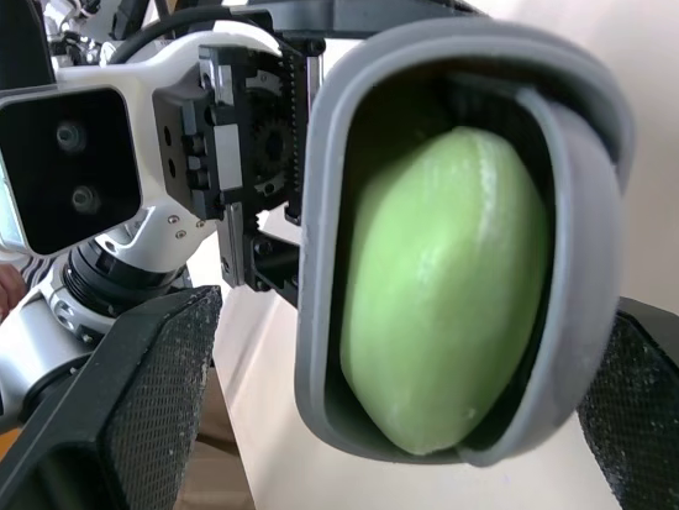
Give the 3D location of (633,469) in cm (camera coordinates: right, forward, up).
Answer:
(4.4, 7.0, -3.2)

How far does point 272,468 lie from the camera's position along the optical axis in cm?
26.1

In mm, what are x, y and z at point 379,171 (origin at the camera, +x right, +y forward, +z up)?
(5, 66, 11)

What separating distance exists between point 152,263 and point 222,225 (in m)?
0.13

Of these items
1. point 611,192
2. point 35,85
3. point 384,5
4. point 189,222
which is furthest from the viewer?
point 189,222

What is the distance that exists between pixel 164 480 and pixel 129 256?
0.689ft

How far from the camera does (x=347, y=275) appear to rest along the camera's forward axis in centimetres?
6.6

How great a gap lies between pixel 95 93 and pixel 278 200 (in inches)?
2.48

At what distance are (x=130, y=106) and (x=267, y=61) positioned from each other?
0.05m

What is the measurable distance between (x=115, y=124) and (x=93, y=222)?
31mm

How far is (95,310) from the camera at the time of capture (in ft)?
0.92

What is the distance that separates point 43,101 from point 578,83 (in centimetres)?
13.2

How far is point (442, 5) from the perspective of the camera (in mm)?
93

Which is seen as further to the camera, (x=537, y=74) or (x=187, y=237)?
(x=187, y=237)

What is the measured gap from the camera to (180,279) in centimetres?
31.1

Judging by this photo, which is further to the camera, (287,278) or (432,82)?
(287,278)

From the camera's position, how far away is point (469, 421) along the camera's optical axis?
0.06 meters

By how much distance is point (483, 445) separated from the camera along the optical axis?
6.5 centimetres

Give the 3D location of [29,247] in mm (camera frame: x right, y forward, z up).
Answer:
(-86, 131, 2)

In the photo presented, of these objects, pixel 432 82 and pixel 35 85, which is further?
pixel 35 85

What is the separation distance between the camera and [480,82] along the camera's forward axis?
64 mm

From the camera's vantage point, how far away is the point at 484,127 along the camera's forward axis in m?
0.07

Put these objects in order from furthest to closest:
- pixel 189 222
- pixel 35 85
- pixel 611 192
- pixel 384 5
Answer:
pixel 189 222 > pixel 35 85 > pixel 384 5 > pixel 611 192
